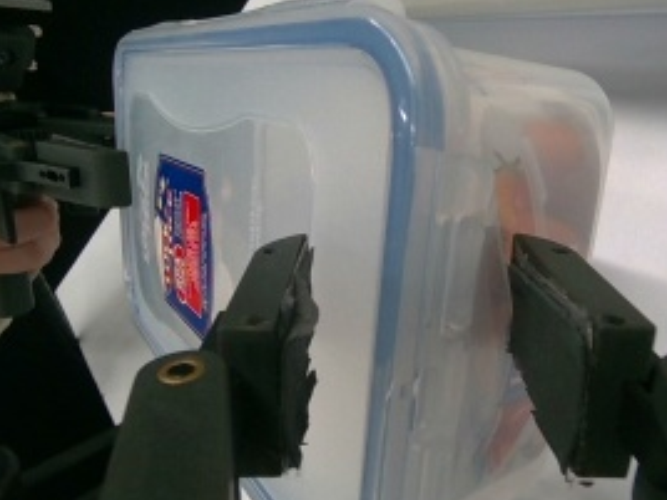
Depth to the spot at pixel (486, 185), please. Around 8.7 cm.
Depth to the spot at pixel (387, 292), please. Around 8.4 cm.
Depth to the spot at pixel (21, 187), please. Around 23.0 cm.
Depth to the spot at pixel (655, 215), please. Around 17.4 cm.
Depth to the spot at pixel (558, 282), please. Around 8.0 cm.
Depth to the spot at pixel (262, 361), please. Around 7.2 cm.
